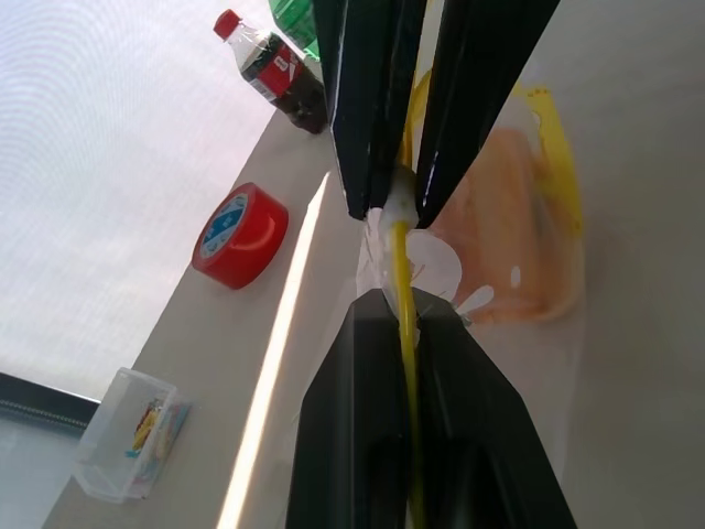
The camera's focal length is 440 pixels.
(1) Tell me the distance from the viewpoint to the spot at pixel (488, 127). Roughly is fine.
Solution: 3 inches
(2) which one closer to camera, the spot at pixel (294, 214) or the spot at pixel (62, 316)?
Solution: The spot at pixel (294, 214)
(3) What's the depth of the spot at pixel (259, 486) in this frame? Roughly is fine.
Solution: 12 inches
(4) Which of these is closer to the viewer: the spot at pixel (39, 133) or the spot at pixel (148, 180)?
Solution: The spot at pixel (39, 133)
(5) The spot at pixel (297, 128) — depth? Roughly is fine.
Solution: 26 inches
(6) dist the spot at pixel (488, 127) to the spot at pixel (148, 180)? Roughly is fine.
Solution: 33 inches
